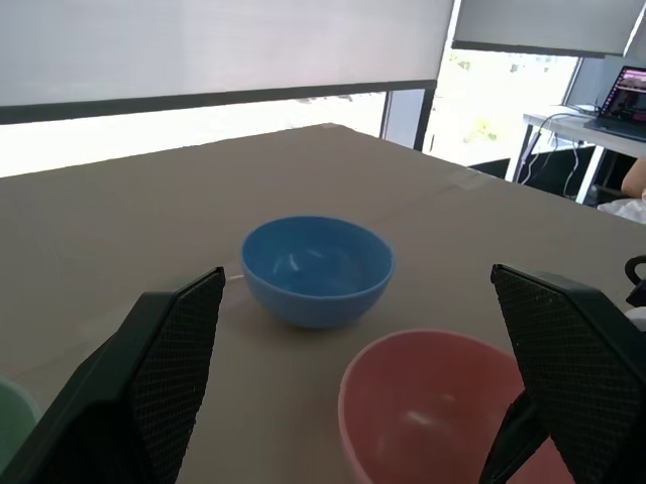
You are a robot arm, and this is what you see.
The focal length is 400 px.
What distance separates the laptop at (x=616, y=96) from the camera?

1.382 m.

How far away does the blue bowl at (x=315, y=268) sit from the point where this was shot?

0.411 m.

Tell me how far it is between the laptop at (x=616, y=96) and the surface at (x=97, y=109).

1.612 m.

The surface at (x=521, y=310) and the surface at (x=97, y=109): how much farther off is the second one?

0.676 m.

